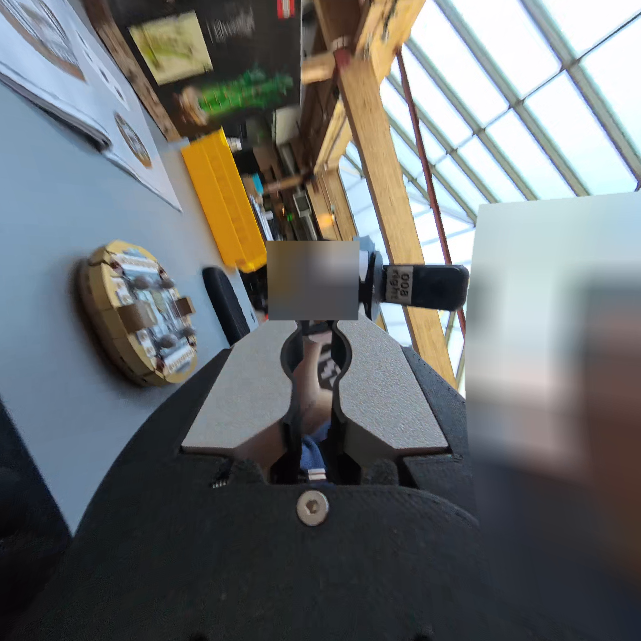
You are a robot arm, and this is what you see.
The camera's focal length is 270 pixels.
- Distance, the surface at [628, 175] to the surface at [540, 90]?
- Around 1672 millimeters, point to point.
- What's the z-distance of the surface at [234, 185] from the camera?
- Estimated at 609 millimeters.
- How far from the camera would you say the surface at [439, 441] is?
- Roughly 65 millimeters.
